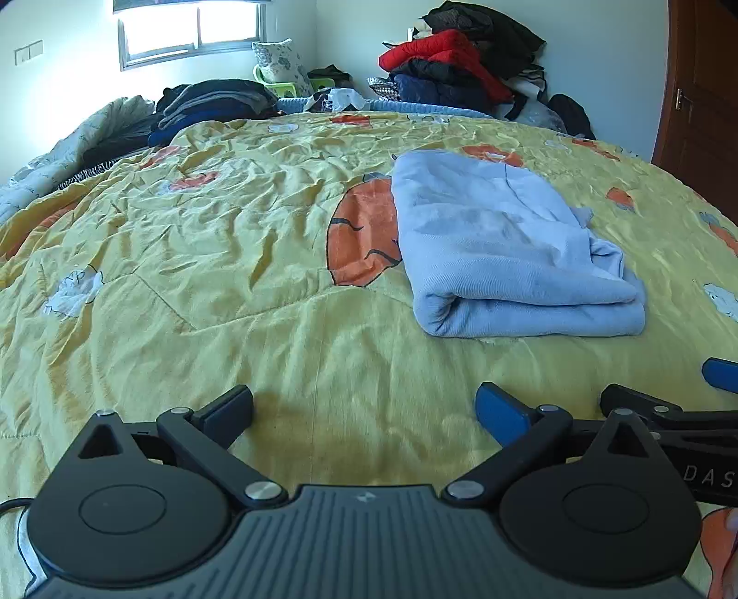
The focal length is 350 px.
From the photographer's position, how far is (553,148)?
556mm

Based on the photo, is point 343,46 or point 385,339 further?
point 343,46

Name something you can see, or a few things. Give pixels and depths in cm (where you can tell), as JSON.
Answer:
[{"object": "yellow quilt", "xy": [207, 257], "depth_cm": 22.9}, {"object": "light blue garment", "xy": [507, 249], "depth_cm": 18.7}, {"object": "window", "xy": [189, 32]}]

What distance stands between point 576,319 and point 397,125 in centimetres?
57.9

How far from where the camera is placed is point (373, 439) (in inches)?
5.27

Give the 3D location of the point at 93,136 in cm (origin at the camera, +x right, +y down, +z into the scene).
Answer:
(-79.3, -50.4, 67.7)

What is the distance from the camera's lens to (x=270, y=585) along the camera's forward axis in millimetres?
37

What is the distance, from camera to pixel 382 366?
0.16 meters

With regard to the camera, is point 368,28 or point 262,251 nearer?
point 262,251

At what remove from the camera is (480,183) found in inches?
12.15

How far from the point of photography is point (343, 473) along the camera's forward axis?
0.12 meters

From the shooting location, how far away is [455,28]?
4.190 ft

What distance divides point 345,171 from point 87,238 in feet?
0.97

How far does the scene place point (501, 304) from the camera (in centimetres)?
17.4

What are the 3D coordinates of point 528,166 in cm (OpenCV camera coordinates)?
(23.8, -20.7, 43.2)

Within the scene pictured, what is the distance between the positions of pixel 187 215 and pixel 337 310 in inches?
7.97

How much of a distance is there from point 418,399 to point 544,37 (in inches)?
94.01

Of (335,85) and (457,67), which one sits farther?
(335,85)
